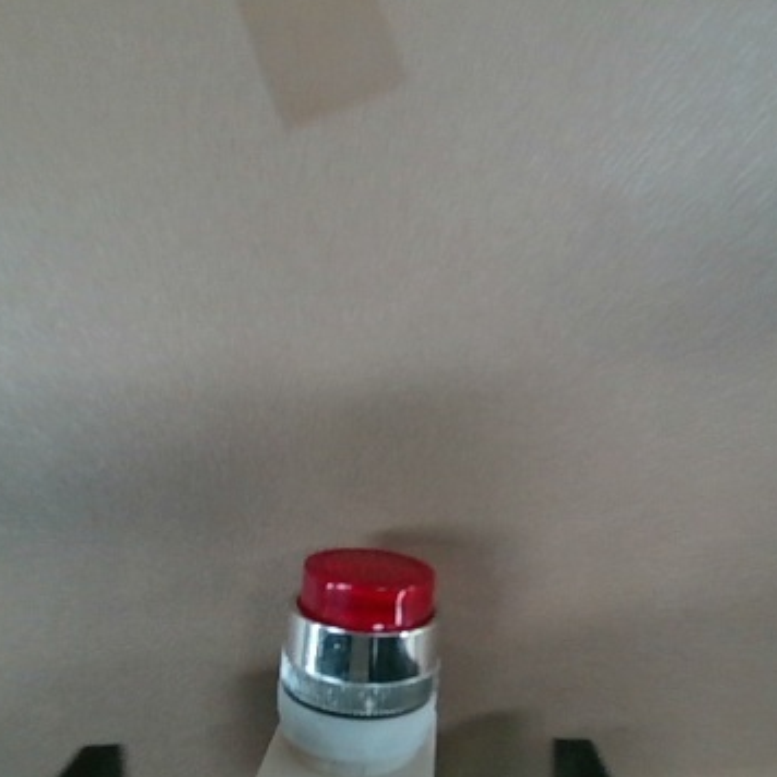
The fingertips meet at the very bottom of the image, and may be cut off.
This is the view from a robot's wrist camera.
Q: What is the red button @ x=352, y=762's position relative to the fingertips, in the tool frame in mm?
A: right by 3 mm, up by 12 mm and back by 22 mm
